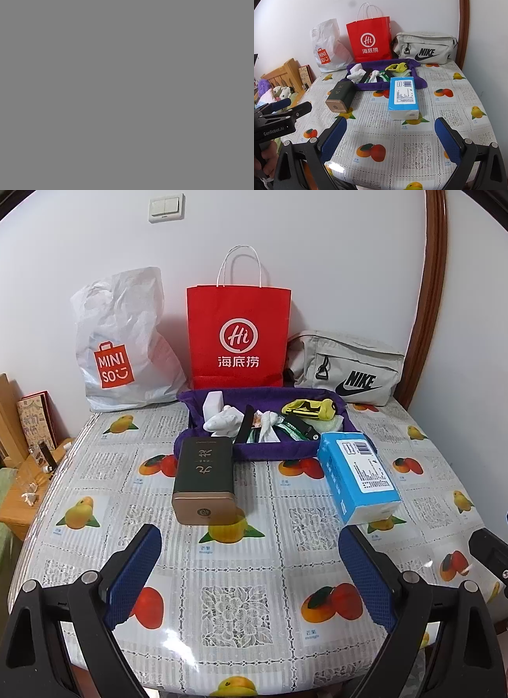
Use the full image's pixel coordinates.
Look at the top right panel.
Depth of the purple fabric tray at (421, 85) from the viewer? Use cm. It's about 44.5 cm away.
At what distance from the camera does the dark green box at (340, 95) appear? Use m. Roughly 0.362 m.
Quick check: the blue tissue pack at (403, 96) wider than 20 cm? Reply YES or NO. NO
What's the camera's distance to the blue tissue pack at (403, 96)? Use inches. Around 13.2 in.
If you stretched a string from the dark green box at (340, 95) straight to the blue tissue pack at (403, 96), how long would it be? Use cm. roughly 22.4 cm
